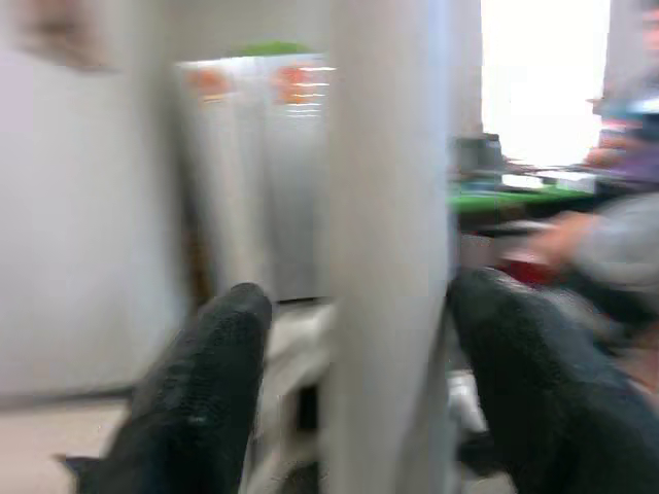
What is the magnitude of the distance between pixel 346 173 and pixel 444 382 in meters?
0.051

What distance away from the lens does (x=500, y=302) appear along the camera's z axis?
76 mm

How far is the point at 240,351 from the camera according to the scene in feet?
0.240

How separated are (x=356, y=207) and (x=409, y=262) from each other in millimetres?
16

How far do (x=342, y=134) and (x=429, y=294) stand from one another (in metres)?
0.038

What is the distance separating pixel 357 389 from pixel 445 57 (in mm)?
70

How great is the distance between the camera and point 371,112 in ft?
0.264

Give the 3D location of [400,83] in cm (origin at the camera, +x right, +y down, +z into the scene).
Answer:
(1.3, -3.1, 8.0)

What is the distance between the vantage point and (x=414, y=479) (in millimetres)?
89

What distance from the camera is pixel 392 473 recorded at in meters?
0.089

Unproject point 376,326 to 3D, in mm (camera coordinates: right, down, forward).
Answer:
(9, 17, 87)

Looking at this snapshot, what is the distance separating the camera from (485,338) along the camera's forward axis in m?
0.075

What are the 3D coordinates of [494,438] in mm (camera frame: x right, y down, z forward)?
(28, 33, 72)

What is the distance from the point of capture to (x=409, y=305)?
88 mm

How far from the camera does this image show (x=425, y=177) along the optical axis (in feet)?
0.278

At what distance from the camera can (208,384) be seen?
0.213ft

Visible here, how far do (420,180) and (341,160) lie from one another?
16mm

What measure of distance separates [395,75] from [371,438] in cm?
7.4
